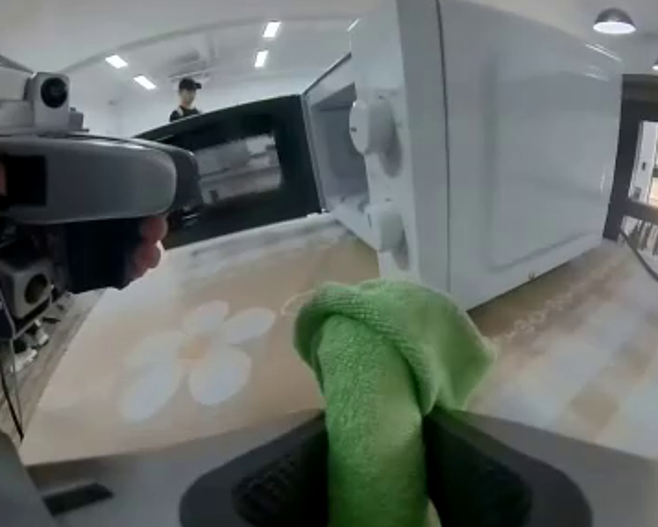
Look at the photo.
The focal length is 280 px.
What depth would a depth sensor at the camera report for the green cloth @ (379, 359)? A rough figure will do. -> 4 inches
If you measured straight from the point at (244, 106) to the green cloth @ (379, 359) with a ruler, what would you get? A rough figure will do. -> 21 inches
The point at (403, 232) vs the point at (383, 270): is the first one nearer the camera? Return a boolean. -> true
